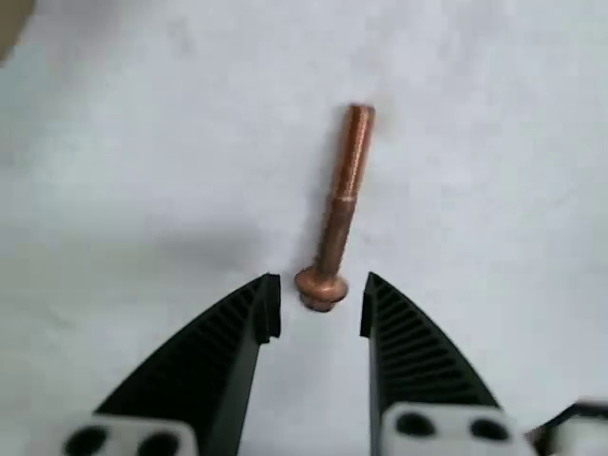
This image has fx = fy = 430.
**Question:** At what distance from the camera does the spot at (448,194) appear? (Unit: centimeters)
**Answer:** It's roughly 16.1 cm from the lens.

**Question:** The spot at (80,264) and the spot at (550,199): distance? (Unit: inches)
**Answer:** Best guess: 7.1 in.

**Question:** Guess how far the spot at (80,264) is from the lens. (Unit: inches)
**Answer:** Close to 6.3 in.

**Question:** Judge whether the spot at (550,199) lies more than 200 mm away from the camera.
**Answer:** No

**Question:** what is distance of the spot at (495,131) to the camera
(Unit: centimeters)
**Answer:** 15.1 cm, roughly.

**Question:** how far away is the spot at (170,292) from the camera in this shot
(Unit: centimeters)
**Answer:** Close to 17.0 cm.

